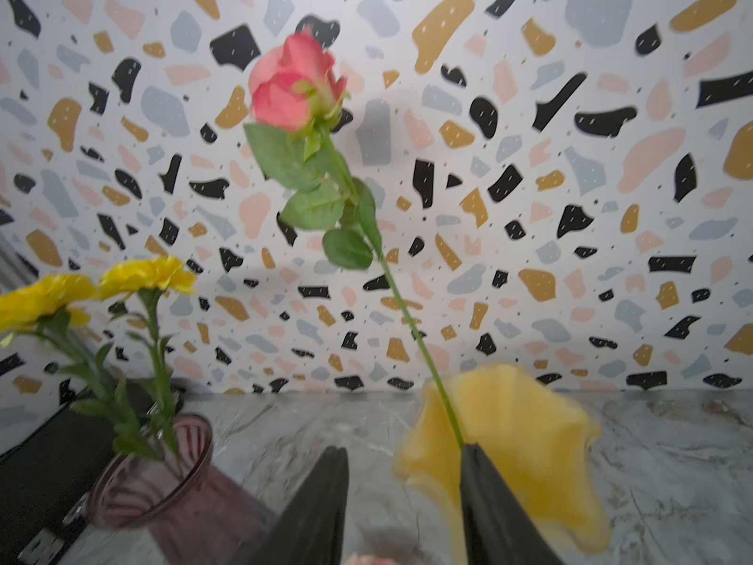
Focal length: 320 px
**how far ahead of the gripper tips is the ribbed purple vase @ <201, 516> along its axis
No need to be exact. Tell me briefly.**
Around 108 mm forward.

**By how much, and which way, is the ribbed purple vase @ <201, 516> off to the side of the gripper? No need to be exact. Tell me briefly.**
Maybe 189 mm left.

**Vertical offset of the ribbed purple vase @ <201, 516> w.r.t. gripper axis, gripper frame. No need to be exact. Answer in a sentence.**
Jog 227 mm down.

